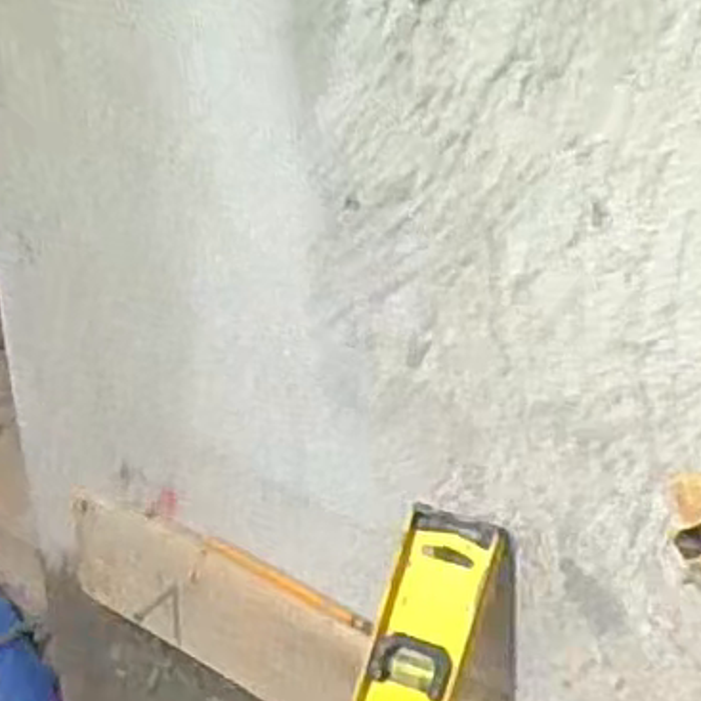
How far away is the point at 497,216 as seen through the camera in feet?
1.931

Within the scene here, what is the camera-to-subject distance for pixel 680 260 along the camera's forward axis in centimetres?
53.5

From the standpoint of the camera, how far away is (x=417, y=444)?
66.9cm

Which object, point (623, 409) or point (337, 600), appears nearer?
point (623, 409)

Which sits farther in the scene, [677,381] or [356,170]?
[356,170]

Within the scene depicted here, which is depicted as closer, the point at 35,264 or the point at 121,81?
the point at 121,81

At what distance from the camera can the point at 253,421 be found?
76.6cm

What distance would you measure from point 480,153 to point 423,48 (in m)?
0.057

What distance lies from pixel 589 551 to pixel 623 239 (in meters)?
0.167

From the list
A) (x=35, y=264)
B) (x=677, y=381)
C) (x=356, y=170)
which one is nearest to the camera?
(x=677, y=381)

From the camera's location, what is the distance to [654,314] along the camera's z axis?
551 millimetres

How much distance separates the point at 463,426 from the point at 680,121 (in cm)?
20.0

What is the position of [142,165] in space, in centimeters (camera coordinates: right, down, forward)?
(-13.0, -11.4, 74.8)

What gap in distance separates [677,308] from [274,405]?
11.23 inches

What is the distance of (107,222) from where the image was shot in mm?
784

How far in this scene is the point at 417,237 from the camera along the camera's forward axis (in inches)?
24.53

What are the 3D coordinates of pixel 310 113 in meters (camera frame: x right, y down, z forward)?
(-0.022, -0.123, 0.644)

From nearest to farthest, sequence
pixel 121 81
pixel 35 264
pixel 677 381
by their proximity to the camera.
pixel 677 381 → pixel 121 81 → pixel 35 264

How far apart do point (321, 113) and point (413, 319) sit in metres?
0.118

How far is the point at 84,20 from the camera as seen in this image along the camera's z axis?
0.739 metres

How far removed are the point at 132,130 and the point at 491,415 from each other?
0.292 meters

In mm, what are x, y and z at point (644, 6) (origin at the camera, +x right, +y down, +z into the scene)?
(118, -137, 513)

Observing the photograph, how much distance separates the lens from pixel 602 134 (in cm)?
54.3
